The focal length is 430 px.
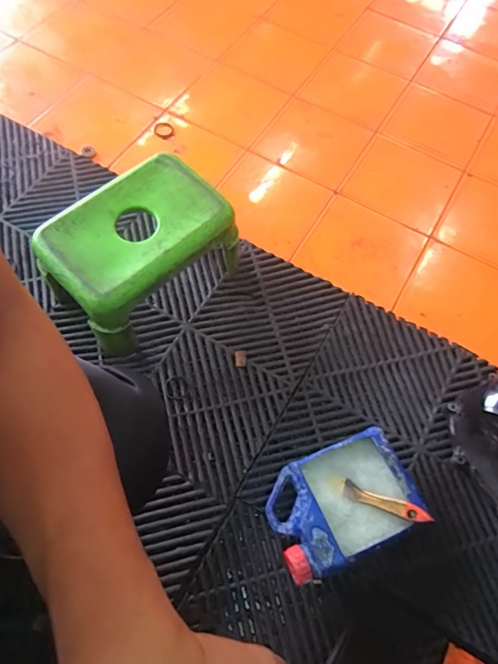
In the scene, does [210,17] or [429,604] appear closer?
[429,604]

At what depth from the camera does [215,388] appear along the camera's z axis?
2.178ft

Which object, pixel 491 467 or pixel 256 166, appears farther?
pixel 256 166

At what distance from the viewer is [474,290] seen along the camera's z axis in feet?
2.509

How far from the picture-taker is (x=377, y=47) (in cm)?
120.7

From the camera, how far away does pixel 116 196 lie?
2.054 ft

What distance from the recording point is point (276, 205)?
2.836 feet

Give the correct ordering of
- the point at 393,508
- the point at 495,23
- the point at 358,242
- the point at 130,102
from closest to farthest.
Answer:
the point at 393,508
the point at 358,242
the point at 130,102
the point at 495,23

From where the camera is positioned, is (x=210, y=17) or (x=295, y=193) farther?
(x=210, y=17)

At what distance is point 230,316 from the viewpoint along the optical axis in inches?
28.42

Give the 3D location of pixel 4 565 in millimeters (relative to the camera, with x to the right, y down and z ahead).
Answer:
(-322, 309, 541)

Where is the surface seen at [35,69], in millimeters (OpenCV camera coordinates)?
(-447, -547, 924)

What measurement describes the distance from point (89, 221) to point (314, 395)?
1.368ft

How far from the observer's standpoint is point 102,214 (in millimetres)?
617

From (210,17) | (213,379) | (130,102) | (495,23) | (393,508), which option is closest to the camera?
(393,508)

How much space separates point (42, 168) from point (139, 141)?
19.6 cm

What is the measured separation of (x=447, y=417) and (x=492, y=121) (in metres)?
0.726

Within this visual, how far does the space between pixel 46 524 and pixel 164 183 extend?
0.542 m

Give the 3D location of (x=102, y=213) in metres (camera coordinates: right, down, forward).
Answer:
(-0.209, -0.167, 0.617)

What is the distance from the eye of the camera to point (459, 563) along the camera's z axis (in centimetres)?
57.5

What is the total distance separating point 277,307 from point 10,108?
26.22 inches

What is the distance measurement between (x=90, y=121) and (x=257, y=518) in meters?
0.813

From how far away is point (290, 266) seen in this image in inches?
30.13
